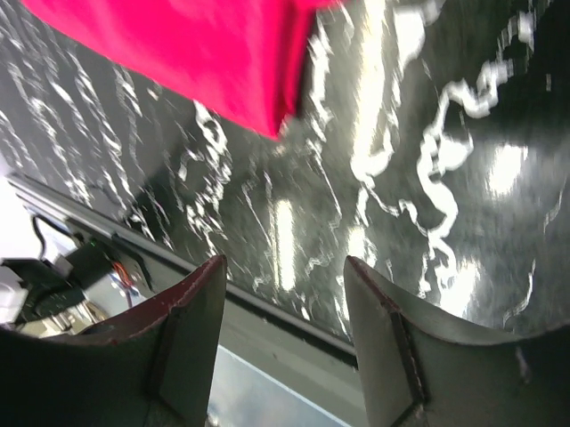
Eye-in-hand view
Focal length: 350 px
Please determine whether the spot at x=557, y=135 is closer to the camera than the spot at x=163, y=152. Write 1 for yes and 0 for no. 1
What's the camera depth reading for the spot at x=469, y=253? Use a full sentence. The spot at x=469, y=253 lies at roughly 7.9 inches from the camera.
Of the spot at x=213, y=197 and the spot at x=484, y=63, which sits deeper in the scene? Use a full sentence. Ranking the spot at x=213, y=197 and the spot at x=484, y=63 by depth, the farther comes out as the spot at x=213, y=197.
